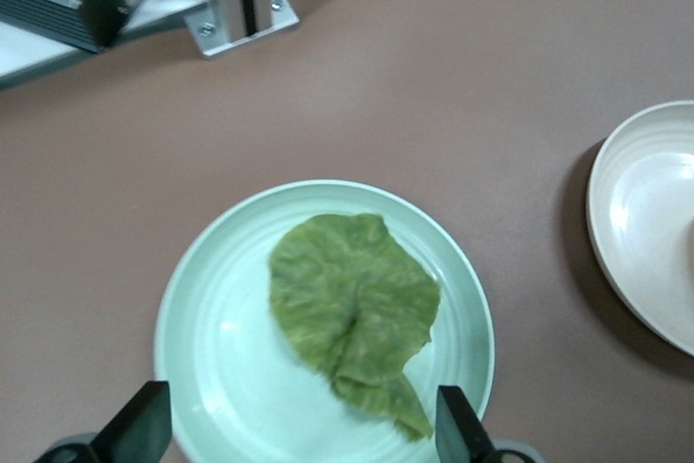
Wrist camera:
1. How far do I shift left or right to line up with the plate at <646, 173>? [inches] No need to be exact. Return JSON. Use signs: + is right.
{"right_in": 10}
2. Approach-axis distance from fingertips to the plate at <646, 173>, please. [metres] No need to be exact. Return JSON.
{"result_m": 0.19}
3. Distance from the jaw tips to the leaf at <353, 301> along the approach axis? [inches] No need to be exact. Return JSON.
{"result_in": 5}
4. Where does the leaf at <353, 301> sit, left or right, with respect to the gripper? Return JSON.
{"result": "right"}
